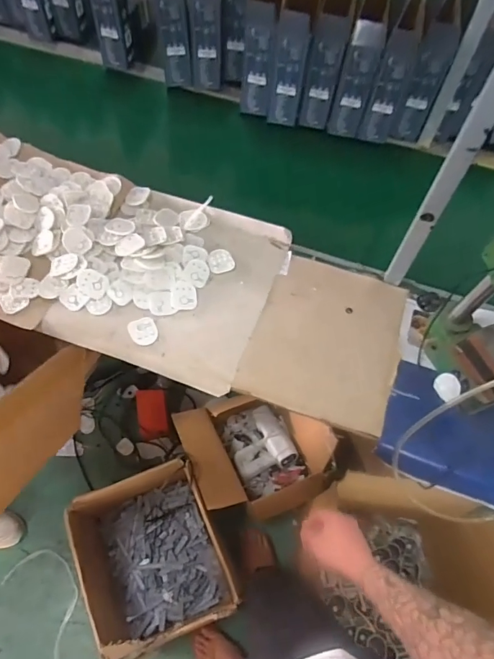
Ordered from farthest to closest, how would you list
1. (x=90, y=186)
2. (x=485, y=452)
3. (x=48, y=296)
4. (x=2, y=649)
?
(x=2, y=649), (x=90, y=186), (x=48, y=296), (x=485, y=452)

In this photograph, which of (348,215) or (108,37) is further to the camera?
(348,215)

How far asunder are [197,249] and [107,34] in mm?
645

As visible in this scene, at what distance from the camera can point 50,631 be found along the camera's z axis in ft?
3.763

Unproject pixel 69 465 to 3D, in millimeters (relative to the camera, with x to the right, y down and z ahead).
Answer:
(-601, 464, 1381)

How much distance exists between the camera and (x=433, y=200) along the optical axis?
72.7cm

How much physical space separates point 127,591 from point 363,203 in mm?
1362

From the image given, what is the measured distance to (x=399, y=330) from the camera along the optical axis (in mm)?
843

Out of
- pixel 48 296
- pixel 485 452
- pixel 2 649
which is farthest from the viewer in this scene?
pixel 2 649

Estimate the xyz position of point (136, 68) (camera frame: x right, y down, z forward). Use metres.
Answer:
(-0.294, -0.677, 1.208)

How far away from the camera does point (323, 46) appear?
983 millimetres

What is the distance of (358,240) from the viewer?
4.765 ft

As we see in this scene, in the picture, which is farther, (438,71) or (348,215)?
(348,215)

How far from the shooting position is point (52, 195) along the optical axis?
0.945 metres

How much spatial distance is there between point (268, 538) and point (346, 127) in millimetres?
1174

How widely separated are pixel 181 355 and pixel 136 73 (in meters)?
0.845

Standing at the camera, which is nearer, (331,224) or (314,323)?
(314,323)

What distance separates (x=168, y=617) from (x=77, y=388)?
75.1cm

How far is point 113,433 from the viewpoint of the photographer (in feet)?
4.745

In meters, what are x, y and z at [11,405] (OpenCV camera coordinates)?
(-0.392, 0.129, 0.687)

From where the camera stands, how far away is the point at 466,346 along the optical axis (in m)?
0.752

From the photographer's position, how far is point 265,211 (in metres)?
1.459

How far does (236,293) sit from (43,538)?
3.456 ft
